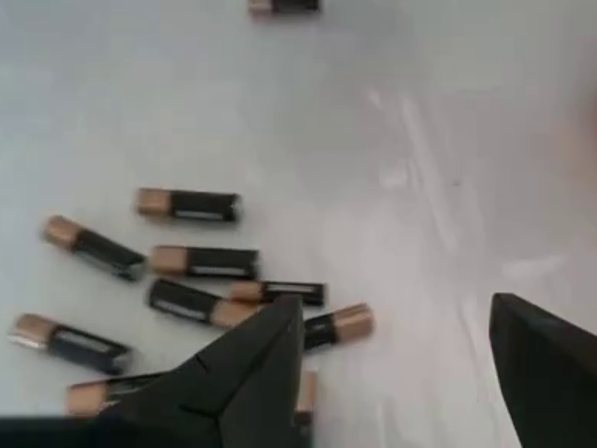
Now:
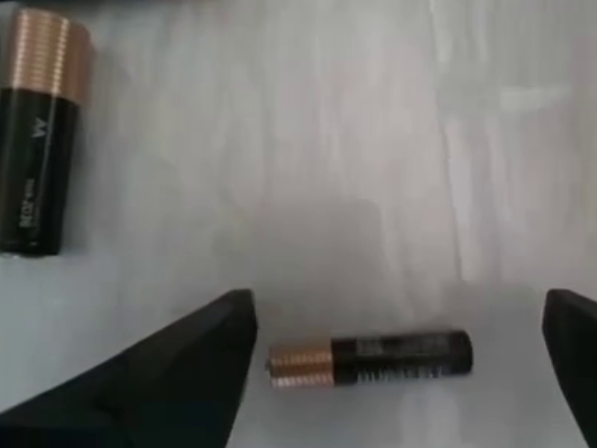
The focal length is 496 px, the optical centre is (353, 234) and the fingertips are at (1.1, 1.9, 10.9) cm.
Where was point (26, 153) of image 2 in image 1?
[297, 443]
